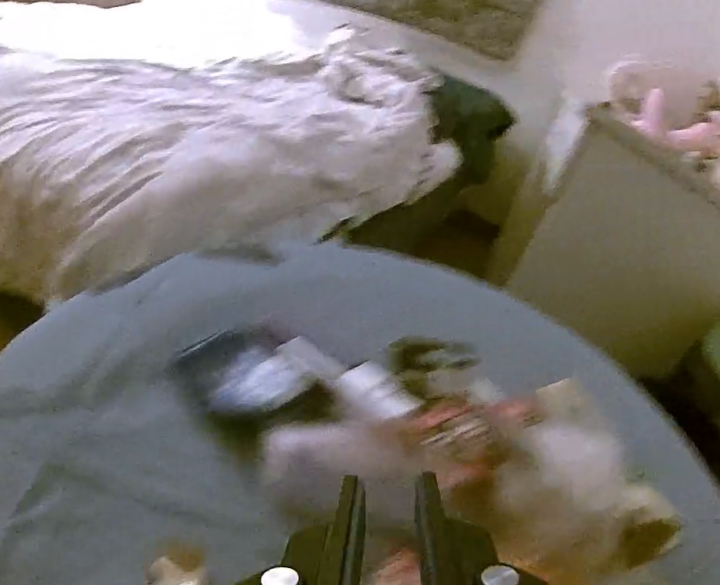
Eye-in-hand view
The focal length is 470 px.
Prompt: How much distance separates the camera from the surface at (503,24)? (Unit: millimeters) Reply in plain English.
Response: The surface at (503,24) is at a depth of 1585 mm.

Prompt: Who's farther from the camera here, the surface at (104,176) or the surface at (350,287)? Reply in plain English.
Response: Comparing the surface at (350,287) and the surface at (104,176), the more distant object is the surface at (104,176).

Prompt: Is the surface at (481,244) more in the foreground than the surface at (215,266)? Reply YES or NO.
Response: NO

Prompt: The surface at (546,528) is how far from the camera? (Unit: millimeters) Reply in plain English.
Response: The surface at (546,528) lies at roughly 176 mm from the camera.

